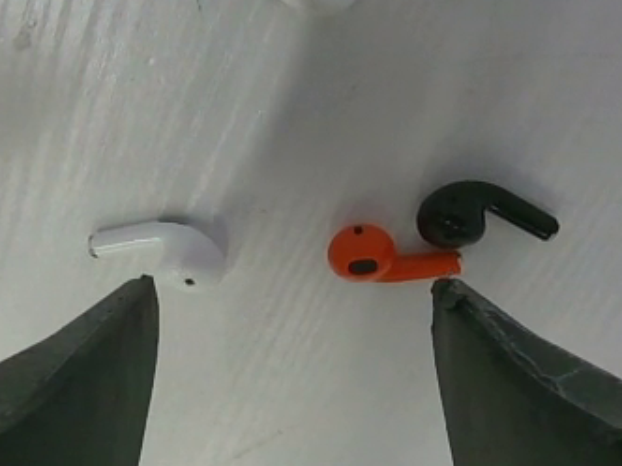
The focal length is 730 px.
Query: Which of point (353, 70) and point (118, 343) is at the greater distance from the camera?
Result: Point (353, 70).
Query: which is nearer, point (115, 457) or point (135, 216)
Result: Point (115, 457).
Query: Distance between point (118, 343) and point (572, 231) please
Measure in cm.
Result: 11.1 centimeters.
